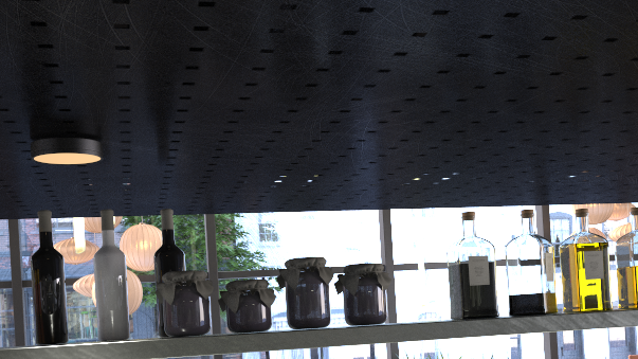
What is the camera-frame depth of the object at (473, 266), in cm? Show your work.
Edges: (468, 211), (475, 318)
Actual span across the line of sight ≈ 27.5 cm
Span in pixels = √((475 − 468)² + (318 − 211)²) = 107 px
Focal length ≈ 940 px
Distance from the camera = focal length × actual span ÷ span in pixels = 940 × 27.5 ÷ 107 = 241.6 cm
